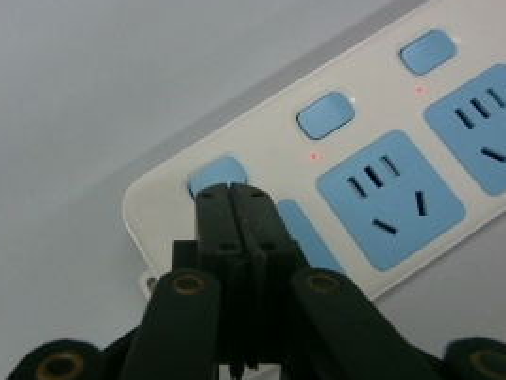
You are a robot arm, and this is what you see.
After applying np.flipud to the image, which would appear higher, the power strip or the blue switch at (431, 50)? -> the power strip
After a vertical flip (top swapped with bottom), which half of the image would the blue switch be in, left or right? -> right
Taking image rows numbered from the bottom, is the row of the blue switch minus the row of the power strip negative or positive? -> positive
